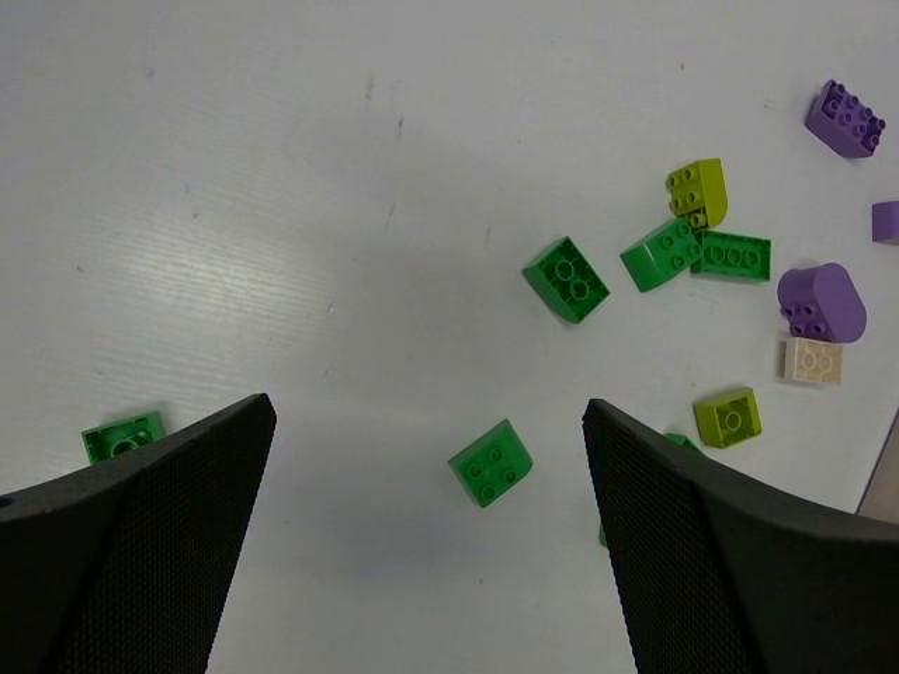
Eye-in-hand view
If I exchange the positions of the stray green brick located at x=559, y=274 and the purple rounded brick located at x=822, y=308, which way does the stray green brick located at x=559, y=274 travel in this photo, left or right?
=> right
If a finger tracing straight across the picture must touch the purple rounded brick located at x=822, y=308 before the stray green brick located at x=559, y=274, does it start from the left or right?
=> right
